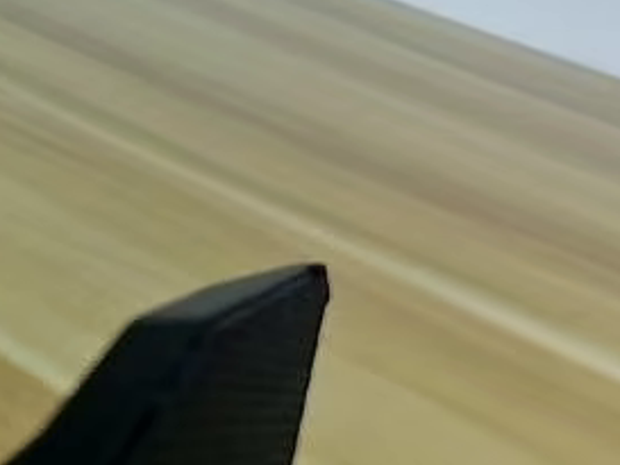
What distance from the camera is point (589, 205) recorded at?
363 mm

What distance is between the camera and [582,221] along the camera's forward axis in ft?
1.125

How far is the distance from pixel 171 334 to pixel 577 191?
0.350 meters

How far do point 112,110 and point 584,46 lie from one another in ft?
1.228

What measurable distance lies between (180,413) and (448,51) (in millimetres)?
526

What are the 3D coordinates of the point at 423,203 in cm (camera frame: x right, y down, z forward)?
(5.6, -1.5, 33.6)

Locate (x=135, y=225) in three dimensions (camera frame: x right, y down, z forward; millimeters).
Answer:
(-66, -3, 288)

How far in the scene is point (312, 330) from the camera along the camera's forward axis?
100 millimetres

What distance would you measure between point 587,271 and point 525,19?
0.327 meters

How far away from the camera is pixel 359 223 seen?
0.312 metres

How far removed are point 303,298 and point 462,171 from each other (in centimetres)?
29.3

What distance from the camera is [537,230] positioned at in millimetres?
326

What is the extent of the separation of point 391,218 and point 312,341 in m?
0.224

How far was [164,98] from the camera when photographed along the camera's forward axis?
0.385 metres

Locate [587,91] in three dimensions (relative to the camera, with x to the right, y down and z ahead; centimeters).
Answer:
(22.4, -11.5, 53.0)

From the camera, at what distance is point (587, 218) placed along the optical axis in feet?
1.139

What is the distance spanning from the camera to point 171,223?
29.3 cm

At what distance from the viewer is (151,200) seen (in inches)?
12.03
